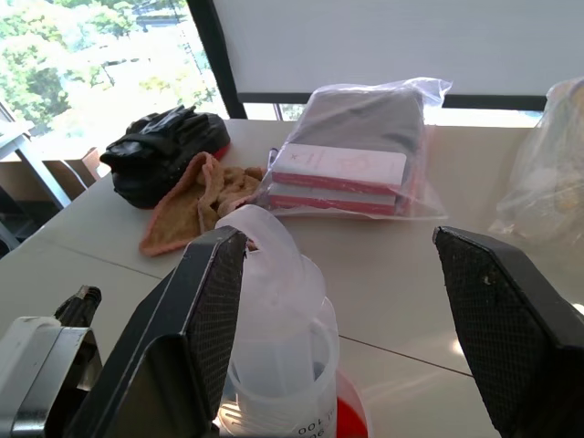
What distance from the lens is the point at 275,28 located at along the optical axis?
0.901m

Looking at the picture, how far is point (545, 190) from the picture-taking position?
1.242ft

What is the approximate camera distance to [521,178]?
419 mm

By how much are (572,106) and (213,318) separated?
0.530 m

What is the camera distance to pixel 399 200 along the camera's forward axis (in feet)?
1.388

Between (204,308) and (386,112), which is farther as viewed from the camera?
(386,112)

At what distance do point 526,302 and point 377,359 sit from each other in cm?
29.1

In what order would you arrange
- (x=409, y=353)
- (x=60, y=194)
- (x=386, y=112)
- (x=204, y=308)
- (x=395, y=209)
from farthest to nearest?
(x=60, y=194) → (x=386, y=112) → (x=395, y=209) → (x=409, y=353) → (x=204, y=308)

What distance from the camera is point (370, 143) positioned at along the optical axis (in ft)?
1.627

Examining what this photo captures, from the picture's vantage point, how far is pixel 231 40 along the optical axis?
1000mm

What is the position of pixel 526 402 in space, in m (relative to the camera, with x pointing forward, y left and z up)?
(0.062, -0.042, -0.032)

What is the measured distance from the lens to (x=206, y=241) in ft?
0.266

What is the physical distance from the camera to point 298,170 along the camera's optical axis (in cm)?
45.7

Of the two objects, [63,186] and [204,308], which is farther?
[63,186]

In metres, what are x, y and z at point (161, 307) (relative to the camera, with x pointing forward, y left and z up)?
(0.062, 0.022, -0.016)

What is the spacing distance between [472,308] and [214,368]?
0.057 m

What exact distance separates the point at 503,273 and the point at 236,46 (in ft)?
3.523

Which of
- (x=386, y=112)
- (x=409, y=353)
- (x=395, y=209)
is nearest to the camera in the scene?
(x=409, y=353)

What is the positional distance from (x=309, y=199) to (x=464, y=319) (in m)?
0.373

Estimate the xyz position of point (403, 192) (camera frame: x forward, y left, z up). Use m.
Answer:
(0.427, -0.137, 0.031)

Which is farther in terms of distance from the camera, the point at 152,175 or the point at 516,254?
the point at 152,175

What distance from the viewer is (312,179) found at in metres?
0.450

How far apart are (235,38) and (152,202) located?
625 millimetres
